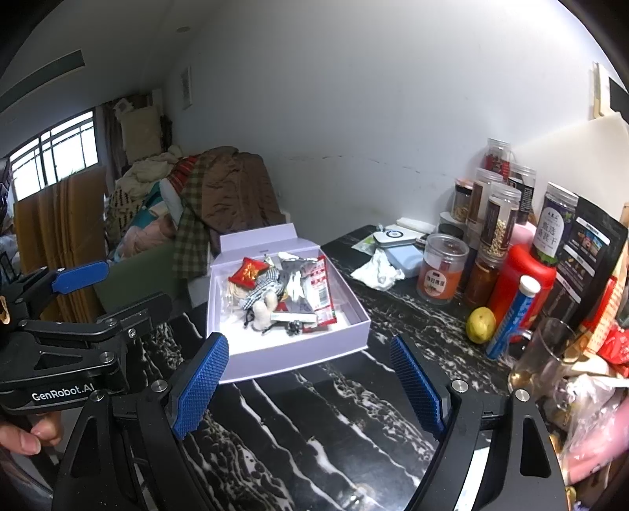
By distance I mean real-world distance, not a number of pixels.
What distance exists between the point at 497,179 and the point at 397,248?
275 mm

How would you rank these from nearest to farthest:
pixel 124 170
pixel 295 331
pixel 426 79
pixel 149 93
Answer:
pixel 295 331
pixel 426 79
pixel 124 170
pixel 149 93

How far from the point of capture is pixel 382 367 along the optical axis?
12.35 inches

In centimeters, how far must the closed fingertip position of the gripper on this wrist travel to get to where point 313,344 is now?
18.6

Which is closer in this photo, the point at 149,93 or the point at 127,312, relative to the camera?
the point at 127,312

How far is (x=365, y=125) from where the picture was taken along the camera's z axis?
608 mm

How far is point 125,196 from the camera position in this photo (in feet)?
4.942

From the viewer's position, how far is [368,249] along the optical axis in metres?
0.595

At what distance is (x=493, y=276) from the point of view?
1.112ft

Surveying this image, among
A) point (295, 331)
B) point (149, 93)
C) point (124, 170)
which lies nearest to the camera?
point (295, 331)

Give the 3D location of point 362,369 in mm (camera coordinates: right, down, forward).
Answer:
(73, 142, 315)

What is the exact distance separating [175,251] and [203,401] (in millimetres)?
842

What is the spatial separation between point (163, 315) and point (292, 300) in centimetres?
24.4

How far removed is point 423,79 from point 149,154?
301.9 cm

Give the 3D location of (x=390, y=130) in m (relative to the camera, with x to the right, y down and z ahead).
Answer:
(0.217, -0.378, 0.559)

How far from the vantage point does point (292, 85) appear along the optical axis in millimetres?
724

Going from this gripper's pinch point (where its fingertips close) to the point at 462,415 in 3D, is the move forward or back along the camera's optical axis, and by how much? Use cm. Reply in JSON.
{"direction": "back", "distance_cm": 7.7}

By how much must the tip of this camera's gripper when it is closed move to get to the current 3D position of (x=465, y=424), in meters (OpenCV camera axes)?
(0.044, 0.009, -0.080)

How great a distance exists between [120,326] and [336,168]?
789mm

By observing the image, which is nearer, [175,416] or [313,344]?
[175,416]

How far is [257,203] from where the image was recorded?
0.973 metres

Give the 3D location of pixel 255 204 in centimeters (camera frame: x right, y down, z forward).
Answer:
(-22.8, -26.5, 96.5)

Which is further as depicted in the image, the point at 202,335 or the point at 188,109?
the point at 188,109

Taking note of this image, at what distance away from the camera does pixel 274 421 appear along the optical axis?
9.96 inches

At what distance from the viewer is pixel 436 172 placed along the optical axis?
518 millimetres

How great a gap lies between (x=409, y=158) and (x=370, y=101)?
20.4cm

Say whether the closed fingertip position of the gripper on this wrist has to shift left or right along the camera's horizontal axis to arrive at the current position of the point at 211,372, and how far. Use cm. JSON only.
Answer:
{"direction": "left", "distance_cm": 4.2}
